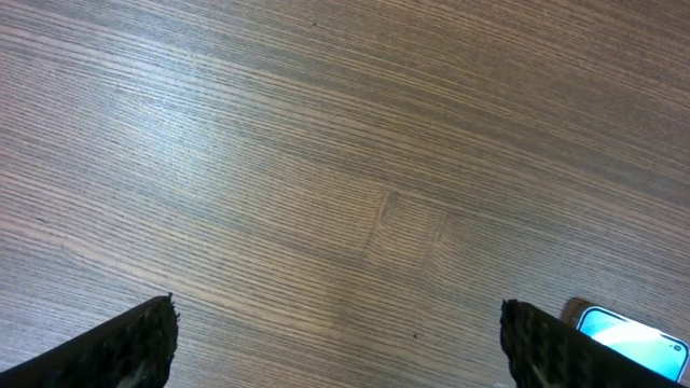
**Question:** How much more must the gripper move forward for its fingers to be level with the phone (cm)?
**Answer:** roughly 7.6 centimeters

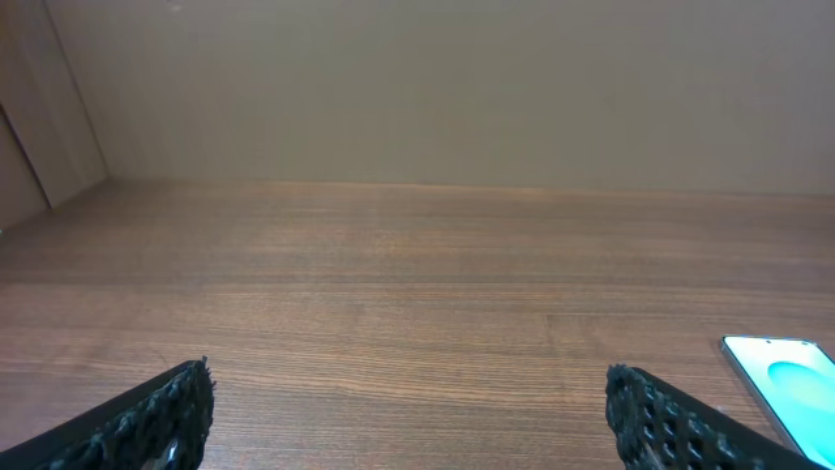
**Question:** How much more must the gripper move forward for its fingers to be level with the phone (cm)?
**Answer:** roughly 16.9 centimeters

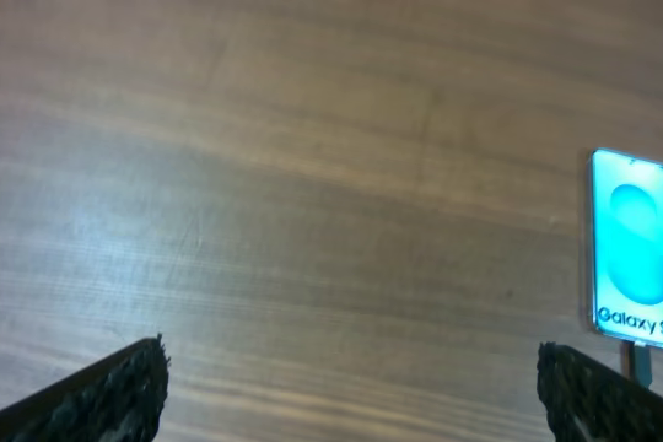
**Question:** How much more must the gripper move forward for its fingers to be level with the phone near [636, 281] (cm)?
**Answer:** roughly 16.5 centimeters

